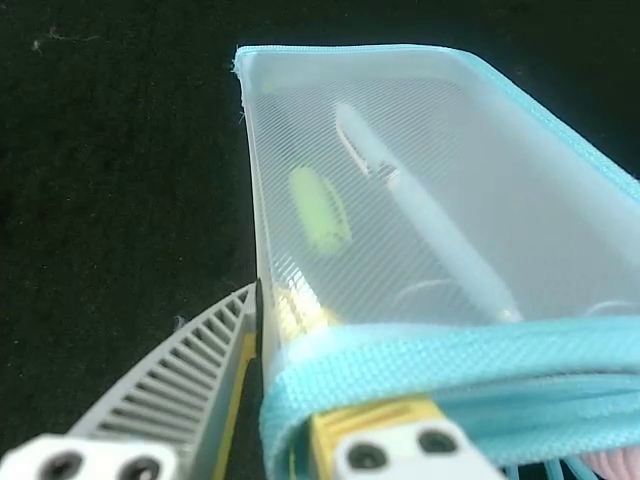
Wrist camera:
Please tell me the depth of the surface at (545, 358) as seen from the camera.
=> About 9.0 cm from the camera.
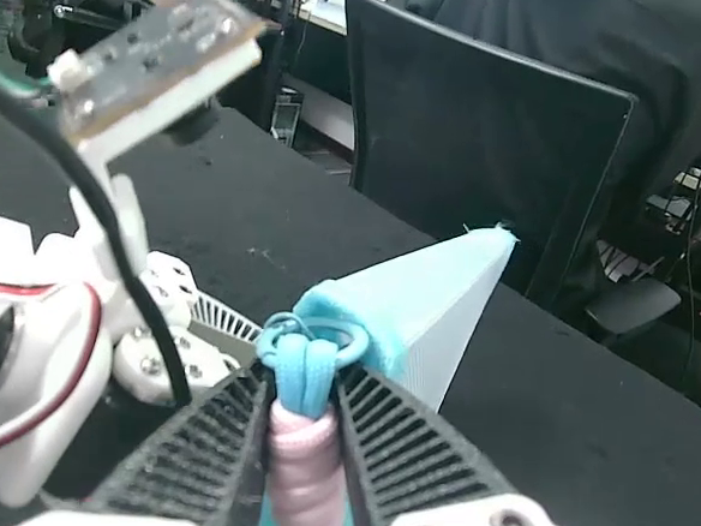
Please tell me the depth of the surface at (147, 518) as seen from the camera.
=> About 7.4 cm from the camera.
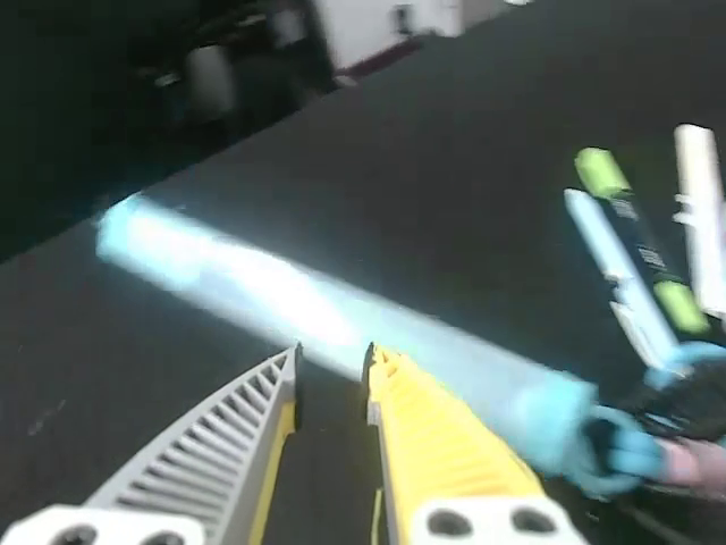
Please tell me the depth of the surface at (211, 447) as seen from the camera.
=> About 9.5 cm from the camera.
